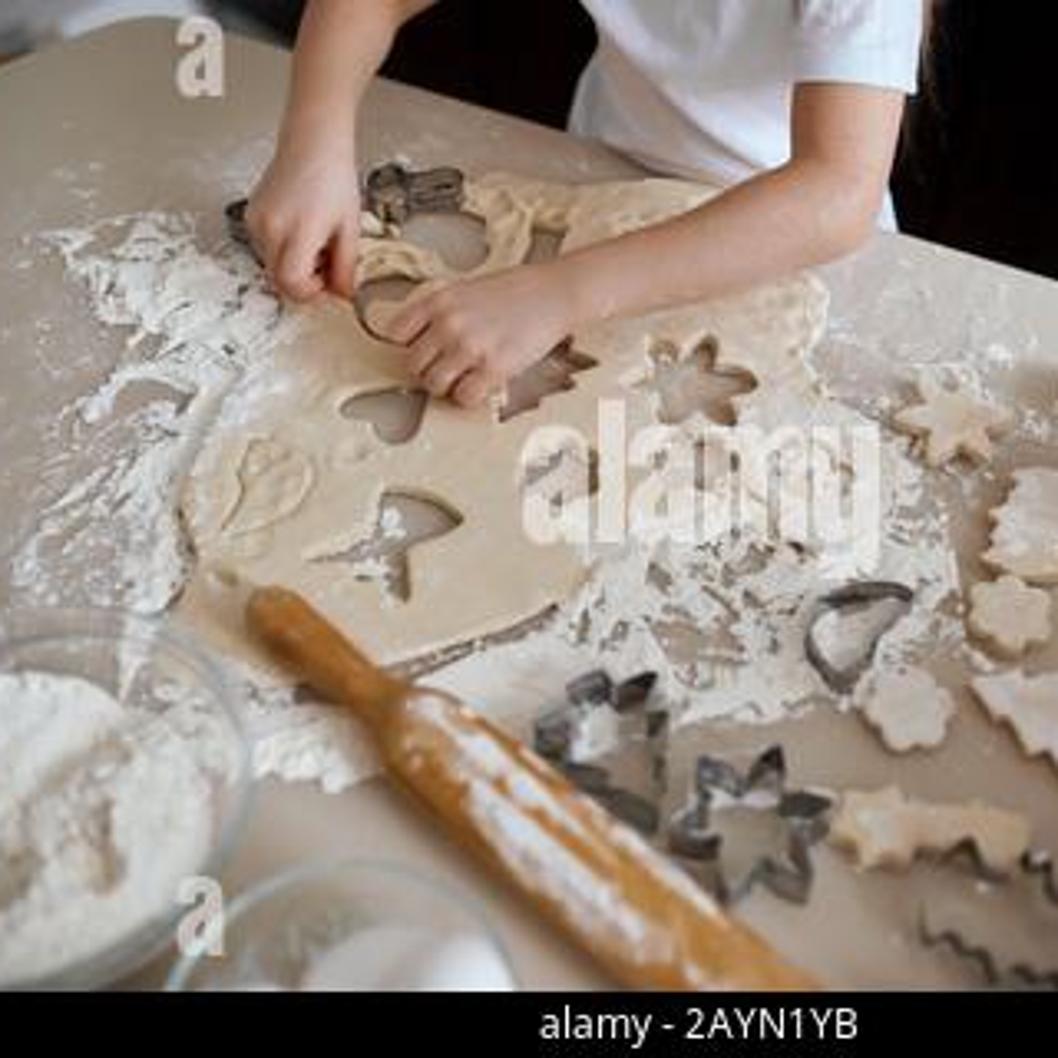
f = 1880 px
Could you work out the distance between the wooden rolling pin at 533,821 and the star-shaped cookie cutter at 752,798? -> 11.5 cm
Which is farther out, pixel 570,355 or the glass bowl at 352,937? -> Pixel 570,355
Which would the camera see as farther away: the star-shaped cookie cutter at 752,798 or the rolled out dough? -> The rolled out dough
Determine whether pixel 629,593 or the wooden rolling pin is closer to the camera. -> The wooden rolling pin
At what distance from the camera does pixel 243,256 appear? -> 119.7 cm
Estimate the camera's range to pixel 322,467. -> 104.8 cm
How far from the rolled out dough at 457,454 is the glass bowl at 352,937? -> 32.6 cm
